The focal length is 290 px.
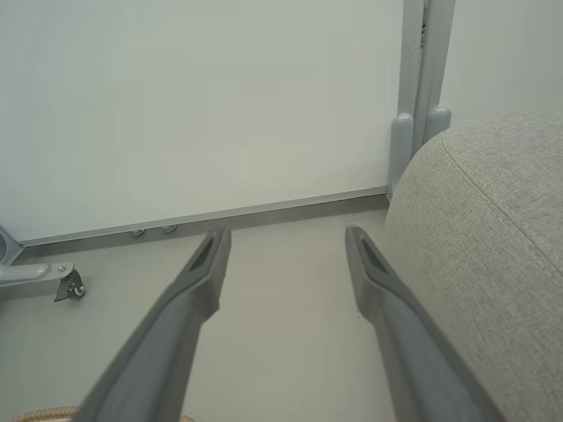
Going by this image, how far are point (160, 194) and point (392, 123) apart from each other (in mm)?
491

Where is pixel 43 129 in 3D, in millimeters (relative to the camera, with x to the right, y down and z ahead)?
(-448, -154, 523)

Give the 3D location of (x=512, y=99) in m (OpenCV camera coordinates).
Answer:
(0.415, -0.201, 0.509)

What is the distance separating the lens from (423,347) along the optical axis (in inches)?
2.50

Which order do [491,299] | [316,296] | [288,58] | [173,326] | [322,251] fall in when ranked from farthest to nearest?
[322,251]
[316,296]
[288,58]
[491,299]
[173,326]

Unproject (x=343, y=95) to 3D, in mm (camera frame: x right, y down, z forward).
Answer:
(108, -199, 499)

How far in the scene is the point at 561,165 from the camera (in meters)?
0.18

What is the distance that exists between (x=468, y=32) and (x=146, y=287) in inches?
29.93

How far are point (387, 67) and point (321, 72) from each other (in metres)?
0.11

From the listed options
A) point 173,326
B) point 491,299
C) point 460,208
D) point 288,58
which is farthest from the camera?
point 288,58

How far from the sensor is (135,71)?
1.529 ft

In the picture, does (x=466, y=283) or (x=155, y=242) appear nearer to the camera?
(x=466, y=283)

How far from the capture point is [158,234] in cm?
76.0

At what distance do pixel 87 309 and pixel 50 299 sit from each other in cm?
12.9

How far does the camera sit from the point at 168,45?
1.454 feet

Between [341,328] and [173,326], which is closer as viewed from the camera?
[173,326]

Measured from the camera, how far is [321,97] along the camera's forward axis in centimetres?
50.1

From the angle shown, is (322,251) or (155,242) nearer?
(322,251)

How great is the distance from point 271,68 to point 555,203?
0.42 meters

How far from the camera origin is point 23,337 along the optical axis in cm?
57.8

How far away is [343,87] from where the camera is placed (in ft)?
1.61

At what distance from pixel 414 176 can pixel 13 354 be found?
788 millimetres

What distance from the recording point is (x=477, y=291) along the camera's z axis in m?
0.19
